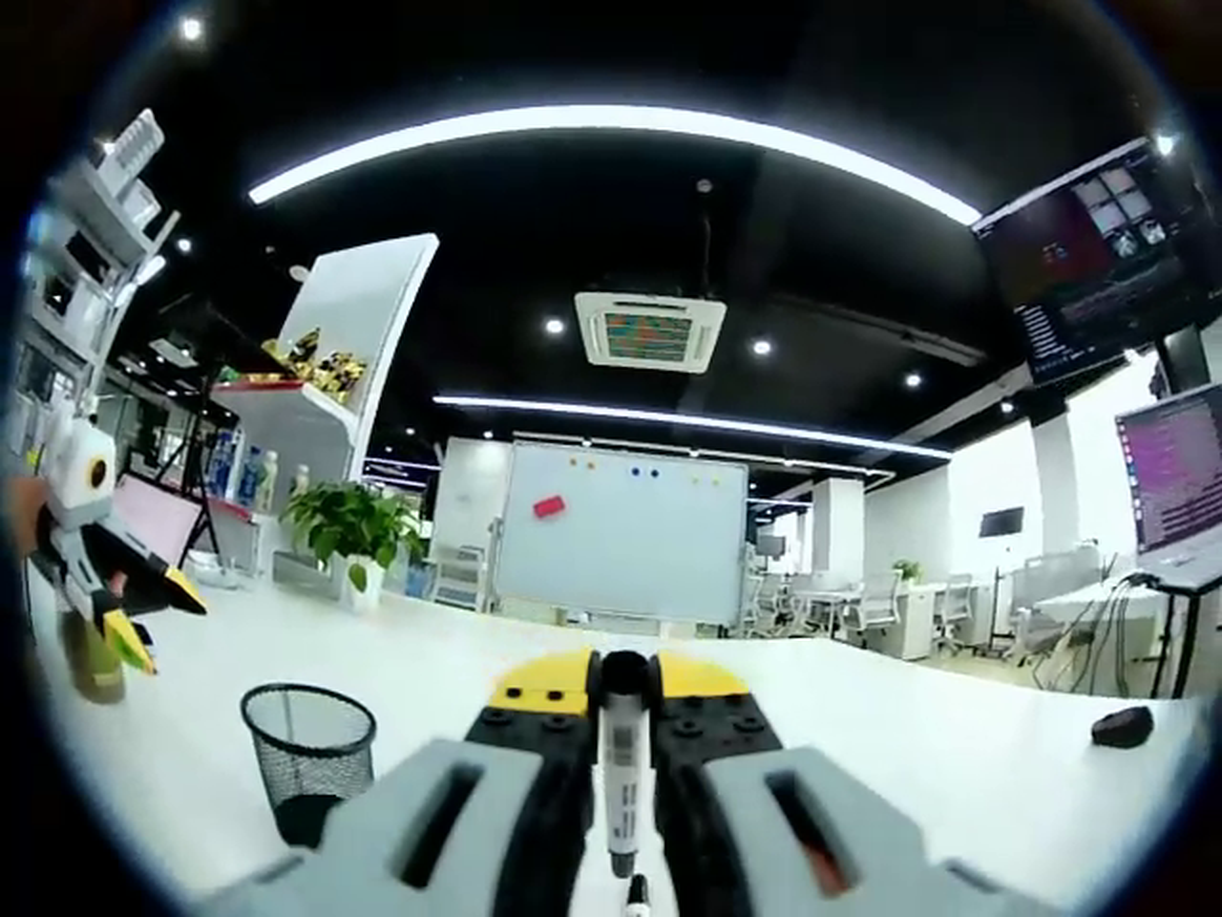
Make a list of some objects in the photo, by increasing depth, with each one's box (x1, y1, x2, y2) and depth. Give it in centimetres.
- green potted plant: [283, 481, 424, 611], 75.0 cm
- whiteboard: [495, 443, 747, 625], 140.4 cm
- ceiling air conditioner: [575, 292, 726, 374], 266.7 cm
- white office chair: [844, 571, 901, 644], 309.6 cm
- white office chair: [934, 573, 974, 653], 311.2 cm
- green potted plant: [894, 560, 922, 583], 348.9 cm
- computer monitor: [754, 535, 785, 560], 541.1 cm

